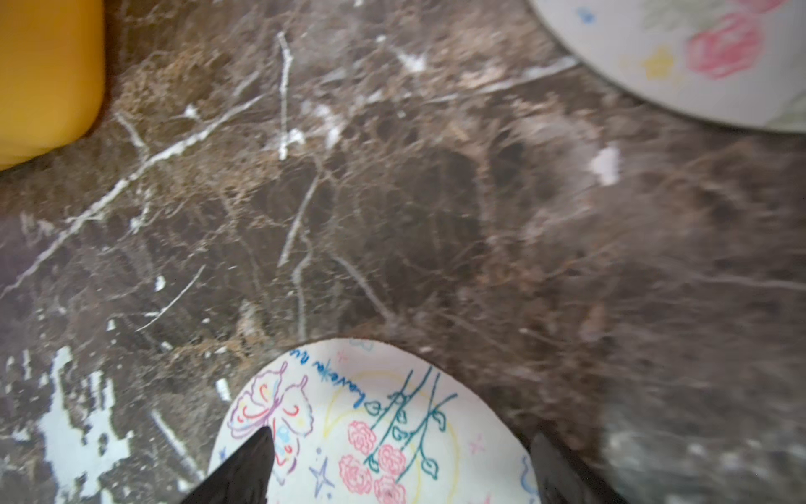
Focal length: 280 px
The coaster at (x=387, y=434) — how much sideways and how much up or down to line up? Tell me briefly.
Go 1.0 centimeters left and 2.5 centimeters down.
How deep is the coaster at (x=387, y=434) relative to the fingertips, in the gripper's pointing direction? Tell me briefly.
The coaster at (x=387, y=434) is 1.0 centimeters ahead.
